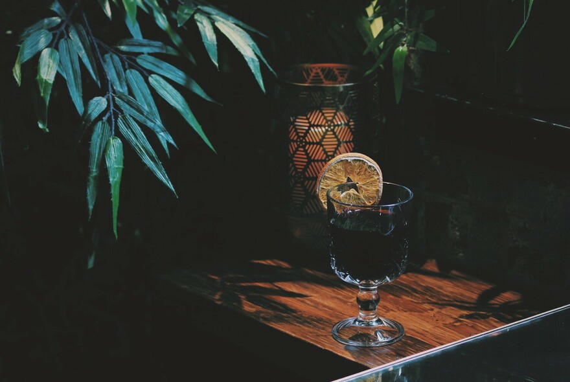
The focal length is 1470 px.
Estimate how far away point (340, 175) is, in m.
1.50
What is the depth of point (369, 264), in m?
1.48
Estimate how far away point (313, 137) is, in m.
1.66
